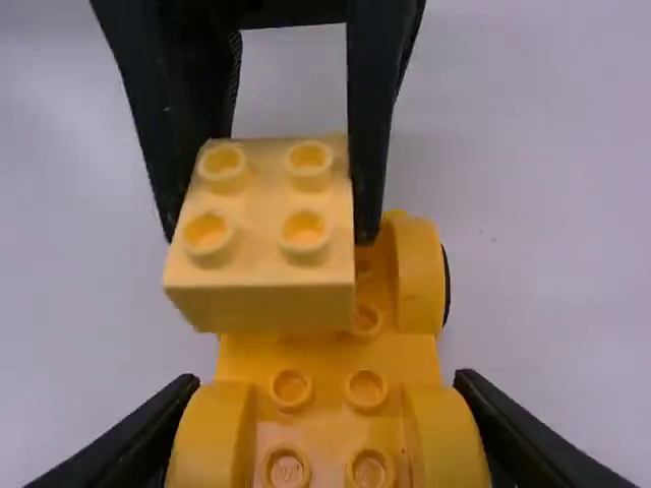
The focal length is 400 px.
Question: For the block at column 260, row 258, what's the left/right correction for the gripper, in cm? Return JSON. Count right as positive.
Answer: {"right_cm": -1.2}

